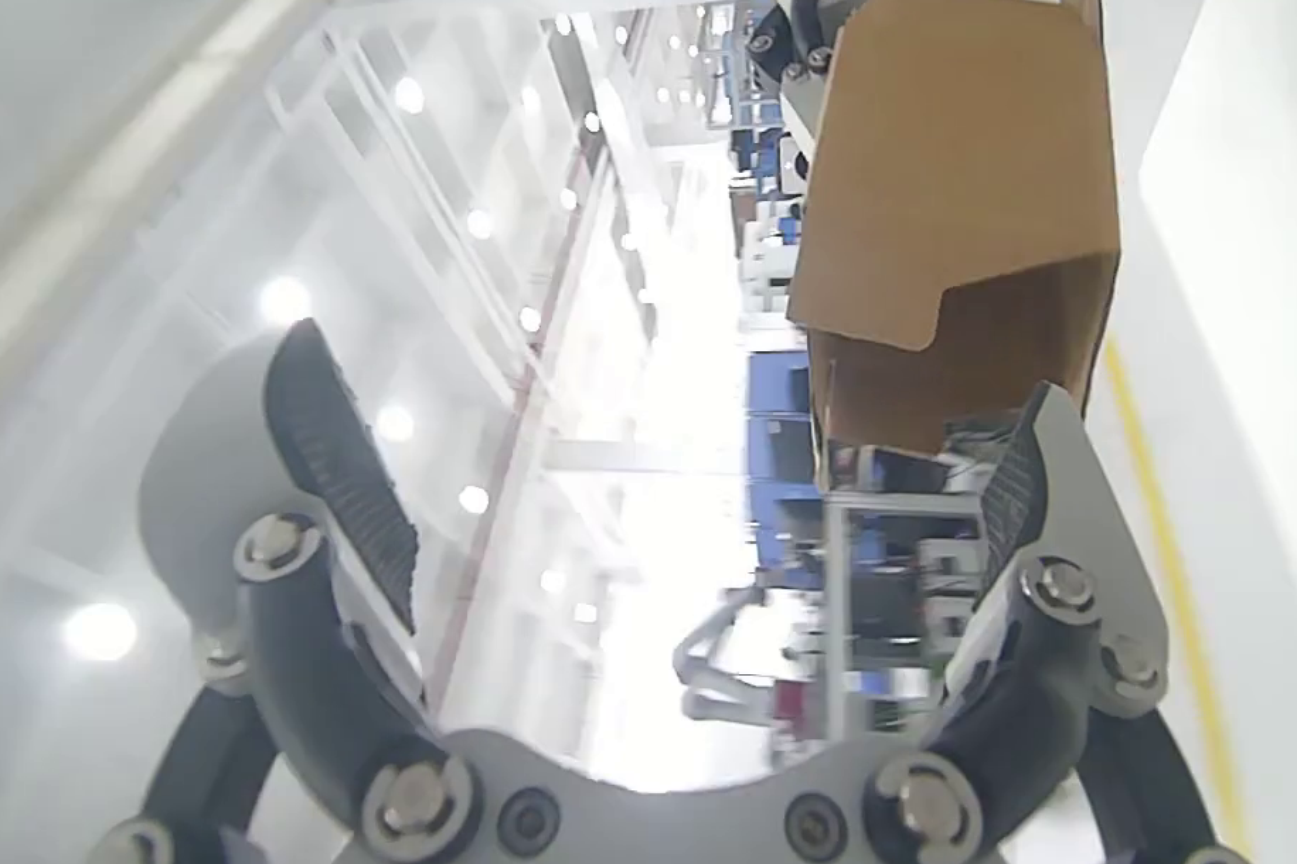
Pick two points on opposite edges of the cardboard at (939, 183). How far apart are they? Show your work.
Actual span: about 8.0 cm
Opposite edges: (808, 191), (1113, 174)
Span in the image = sqrt((1113 - 808)^2 + (191 - 174)^2) = 305 px
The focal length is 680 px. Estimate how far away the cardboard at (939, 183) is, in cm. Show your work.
Depth = focal length * actual span / span in the image = 680 * 8.0 / 305 = 17.8 cm
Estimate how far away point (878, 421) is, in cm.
20.9
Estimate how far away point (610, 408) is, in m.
7.88
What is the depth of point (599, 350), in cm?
795.4
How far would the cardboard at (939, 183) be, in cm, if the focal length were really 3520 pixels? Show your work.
Depth = focal length * actual span / span in the image = 3520 * 8.0 / 305 = 92.3 cm
